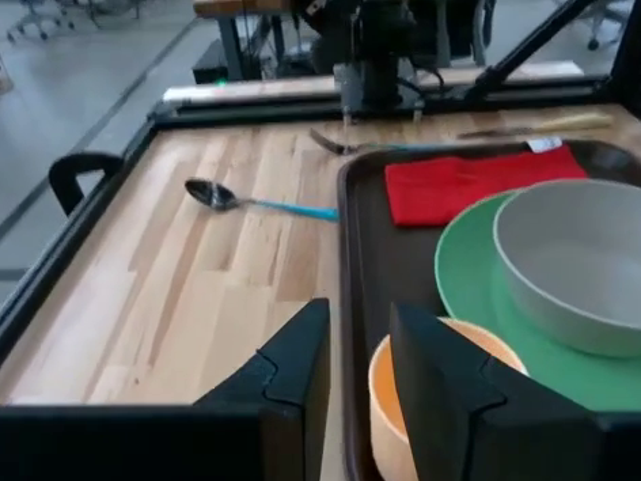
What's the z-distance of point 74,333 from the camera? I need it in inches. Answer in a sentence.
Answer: It's about 16.2 inches away.
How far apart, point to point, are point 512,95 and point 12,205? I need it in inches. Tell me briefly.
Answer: About 100.3 inches apart.
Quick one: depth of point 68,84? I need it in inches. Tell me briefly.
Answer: Estimated at 145.0 inches.
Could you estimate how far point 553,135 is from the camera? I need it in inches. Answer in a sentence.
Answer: That's 23.8 inches.
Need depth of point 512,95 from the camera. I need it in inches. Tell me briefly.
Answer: Roughly 26.3 inches from the viewpoint.
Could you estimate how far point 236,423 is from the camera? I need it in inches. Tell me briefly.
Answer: Close to 1.5 inches.
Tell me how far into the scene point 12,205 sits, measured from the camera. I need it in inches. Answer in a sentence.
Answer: That's 92.0 inches.
